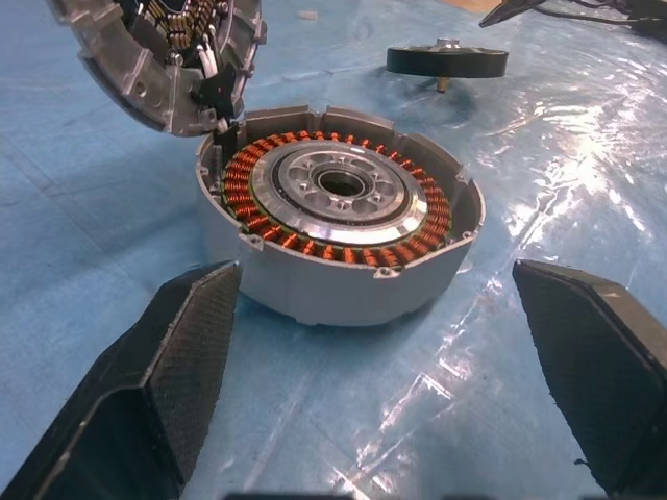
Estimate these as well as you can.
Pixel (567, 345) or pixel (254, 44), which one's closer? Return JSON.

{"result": "pixel (567, 345)"}

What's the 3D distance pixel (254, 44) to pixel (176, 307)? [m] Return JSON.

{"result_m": 0.117}

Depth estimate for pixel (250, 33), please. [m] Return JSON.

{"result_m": 0.146}

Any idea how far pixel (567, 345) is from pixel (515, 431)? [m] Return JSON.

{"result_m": 0.054}

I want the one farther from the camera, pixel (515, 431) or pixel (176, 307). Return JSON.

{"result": "pixel (515, 431)"}

